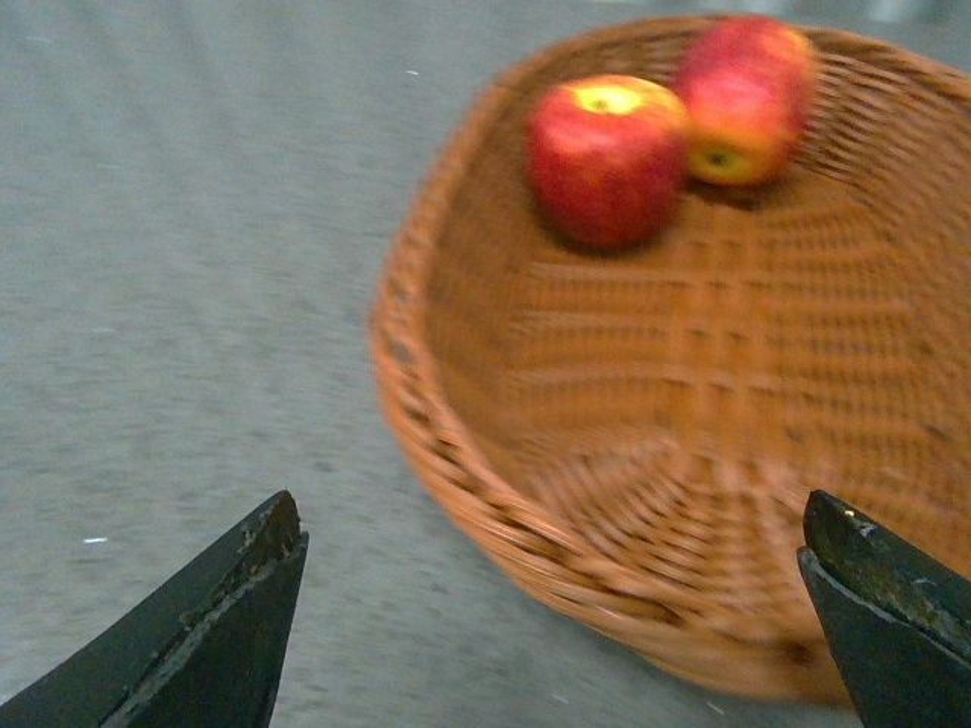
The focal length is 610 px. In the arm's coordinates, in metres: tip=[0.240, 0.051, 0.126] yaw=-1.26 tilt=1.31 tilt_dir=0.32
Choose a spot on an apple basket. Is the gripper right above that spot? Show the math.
Apple basket: at (625, 420)
Where the gripper would land: (525, 700)
Offset right in the image ≈ 0.041 m
Offset up in the image ≈ 0.092 m
Image right, in the arm's axes = (cos(yaw), sin(yaw)) = (cos(-1.26), sin(-1.26)) = (0.306, -0.952)
Image up, in the arm's axes = (-sin(yaw), cos(yaw)) = (0.952, 0.306)
Move = offset right × image right + offset up × image up = 0.041 × (0.306, -0.952) + 0.092 × (0.952, 0.306) = (0.100, -0.011) m
Goal = tip + move = (0.240, 0.051) + (0.100, -0.011) = (0.340, 0.040) m
Distance to move = √(0.100² + (-0.011)²) = 0.101 m
Lined up (within 0.02 m)? 0.101 ≥ 0.02, so no
